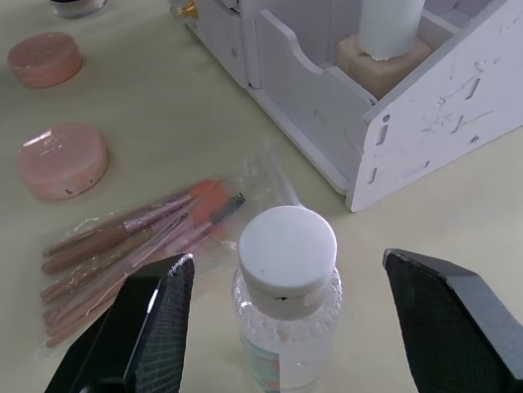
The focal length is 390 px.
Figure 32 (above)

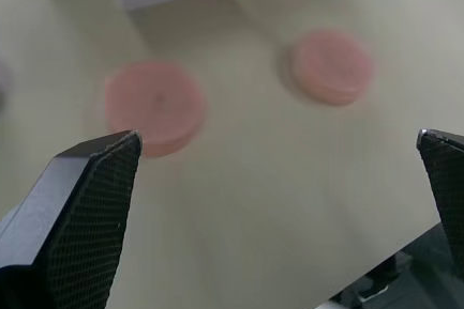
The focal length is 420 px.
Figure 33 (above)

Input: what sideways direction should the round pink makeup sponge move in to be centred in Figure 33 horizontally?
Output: Right
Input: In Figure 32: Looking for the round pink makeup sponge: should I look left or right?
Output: Left
